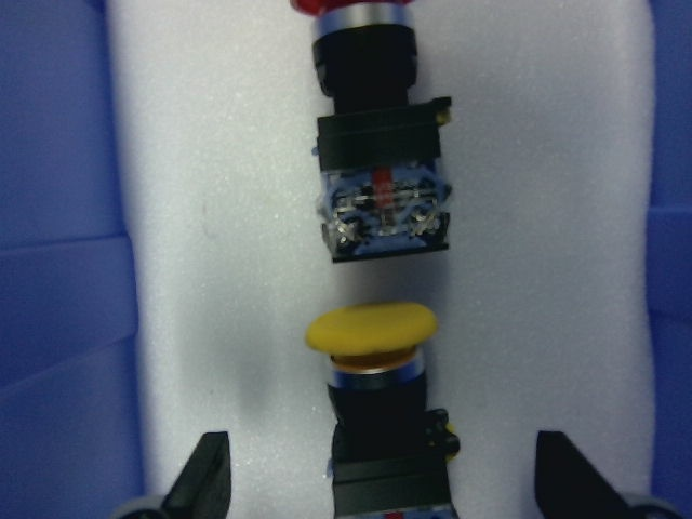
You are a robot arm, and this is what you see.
The distance from the camera to pixel 477,306 comes out to 164 millimetres.
The range from the camera to the yellow button @ 373,329 is 144 millimetres.
Looking through the camera, pixel 572,116 is about 157 millimetres away.
The camera sees pixel 82,412 at a depth of 142 millimetres.
The camera sees pixel 254,115 at a depth of 160 millimetres.
Pixel 383,461 has a depth from the camera of 143 millimetres.
The camera depth at pixel 437,147 is 132 millimetres.
